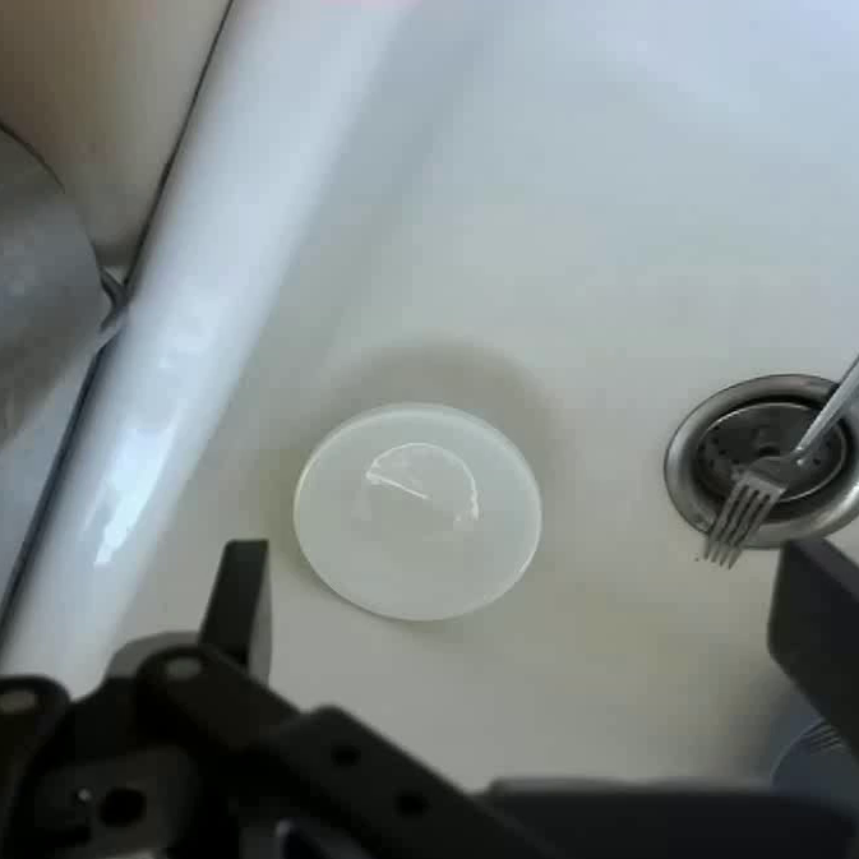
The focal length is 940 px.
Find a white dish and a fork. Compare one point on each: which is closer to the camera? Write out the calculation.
White dish: at (418, 511), depth ≈ 53.6 cm
Fork: at (851, 384), depth ≈ 47.9 cm
Compare the depths: 47.9 < 53.6
Closer: fork
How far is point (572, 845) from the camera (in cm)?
8.6
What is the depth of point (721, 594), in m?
0.562
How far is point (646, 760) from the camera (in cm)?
63.5
